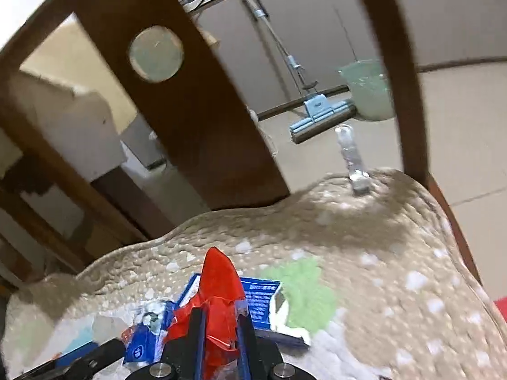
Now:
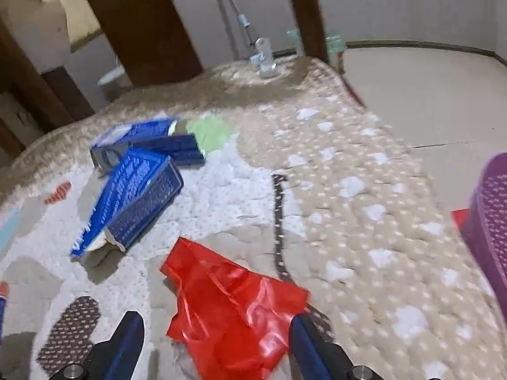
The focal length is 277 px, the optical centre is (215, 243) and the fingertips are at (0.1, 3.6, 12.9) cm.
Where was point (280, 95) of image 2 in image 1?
[384, 239]
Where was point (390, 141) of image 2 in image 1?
[494, 332]
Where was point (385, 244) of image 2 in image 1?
out of view
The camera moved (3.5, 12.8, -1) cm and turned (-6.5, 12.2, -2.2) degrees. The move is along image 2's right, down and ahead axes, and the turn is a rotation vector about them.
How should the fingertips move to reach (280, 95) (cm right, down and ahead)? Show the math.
Match in image 1: (384, 239)
Lens distortion: too large to triangulate
Depth by eye ~ 25.4 cm
Right of the camera ~ 6.8 cm
Down from the camera ~ -15.6 cm
Offset = (right, down, depth) - fingertips = (6.8, -15.6, 25.4) - (0.1, 3.6, 12.9) = (6.7, -19.2, 12.5) cm
Between the fingers? no
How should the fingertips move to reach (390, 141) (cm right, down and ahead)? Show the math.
Match in image 1: (494, 332)
Lens distortion: too large to triangulate
Depth by eye ~ 16.3 cm
Right of the camera ~ 12.8 cm
Down from the camera ~ -7.5 cm
Offset = (right, down, depth) - fingertips = (12.8, -7.5, 16.3) - (0.1, 3.6, 12.9) = (12.7, -11.1, 3.4) cm
Between the fingers? no
